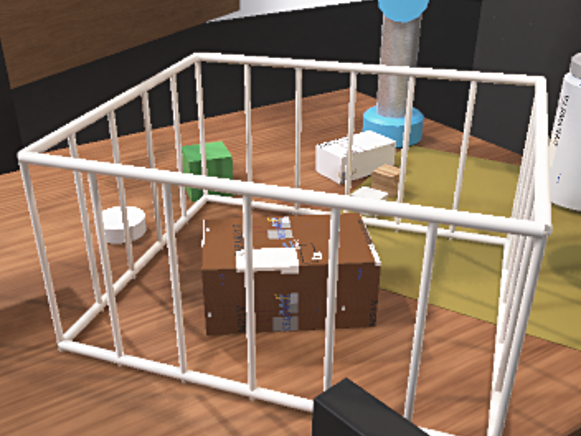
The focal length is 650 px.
the depth at the box at (363,156)? Reply in plain English. I'd estimate 73.5 centimetres.
closer to camera: the spot at (403,433) or the spot at (263,116)? Reply in plain English. It looks like the spot at (403,433) is nearer.
Distance from camera to the spot at (101,274) minus distance to the spot at (56,327): what is it? Reply in plain English. Around 10.5 centimetres, I think.
